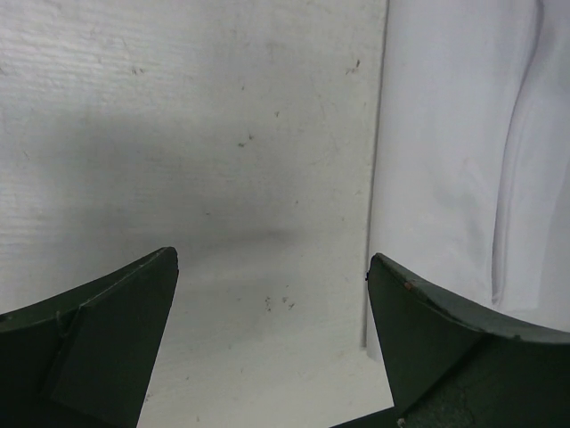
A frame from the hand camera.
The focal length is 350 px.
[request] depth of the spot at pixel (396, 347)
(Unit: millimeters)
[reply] About 110 mm.
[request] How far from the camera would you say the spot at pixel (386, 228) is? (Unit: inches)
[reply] About 9.7 in.
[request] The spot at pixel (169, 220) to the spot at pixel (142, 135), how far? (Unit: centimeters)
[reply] About 4.3 cm.
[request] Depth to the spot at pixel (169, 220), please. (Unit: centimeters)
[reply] About 17.8 cm.
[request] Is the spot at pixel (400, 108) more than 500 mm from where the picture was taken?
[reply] No.
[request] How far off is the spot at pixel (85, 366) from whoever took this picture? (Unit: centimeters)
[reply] About 8.3 cm.
